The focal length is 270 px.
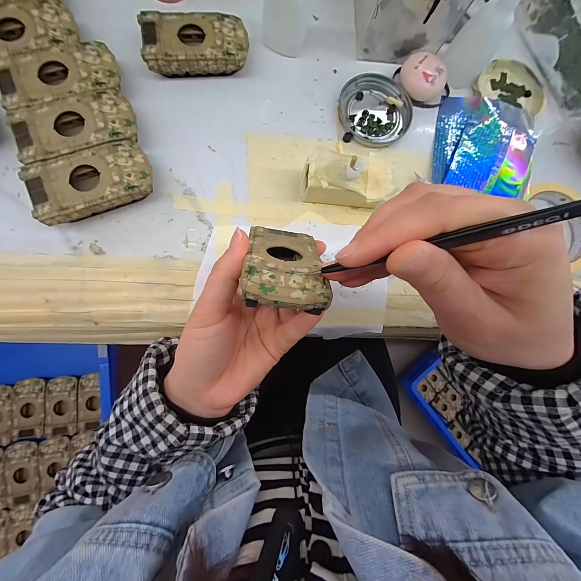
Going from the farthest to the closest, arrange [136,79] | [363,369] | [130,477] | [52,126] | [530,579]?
[363,369], [136,79], [52,126], [130,477], [530,579]

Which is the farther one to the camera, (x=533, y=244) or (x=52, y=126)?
(x=52, y=126)

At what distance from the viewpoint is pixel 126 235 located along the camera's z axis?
0.251 meters

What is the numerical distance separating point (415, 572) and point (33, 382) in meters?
0.617

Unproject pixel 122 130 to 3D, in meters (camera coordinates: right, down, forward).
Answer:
(-0.149, -0.141, 0.237)

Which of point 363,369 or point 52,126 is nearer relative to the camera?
point 52,126

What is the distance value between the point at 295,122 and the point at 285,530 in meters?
0.342

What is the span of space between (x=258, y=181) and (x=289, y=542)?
0.280 m

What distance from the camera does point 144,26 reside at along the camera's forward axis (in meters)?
0.247

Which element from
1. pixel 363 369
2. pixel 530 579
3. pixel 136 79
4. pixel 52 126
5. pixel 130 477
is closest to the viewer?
pixel 530 579

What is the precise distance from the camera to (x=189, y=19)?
0.256 meters

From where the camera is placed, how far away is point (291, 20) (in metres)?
0.269

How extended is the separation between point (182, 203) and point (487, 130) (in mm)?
334

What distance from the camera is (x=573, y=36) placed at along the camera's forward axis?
330 millimetres

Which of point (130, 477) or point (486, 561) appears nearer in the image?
point (486, 561)

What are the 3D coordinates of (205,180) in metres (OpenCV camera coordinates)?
(-0.084, -0.108, 0.264)

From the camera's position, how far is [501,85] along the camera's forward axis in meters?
0.313

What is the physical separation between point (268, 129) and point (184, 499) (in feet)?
1.054

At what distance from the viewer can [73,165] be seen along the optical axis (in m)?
0.230

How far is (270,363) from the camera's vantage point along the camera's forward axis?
0.667 feet

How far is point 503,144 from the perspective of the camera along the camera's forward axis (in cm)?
28.8

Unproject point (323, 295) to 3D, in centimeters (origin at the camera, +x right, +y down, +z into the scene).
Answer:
(1.8, 0.3, 14.3)

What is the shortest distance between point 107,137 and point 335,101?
0.740 feet
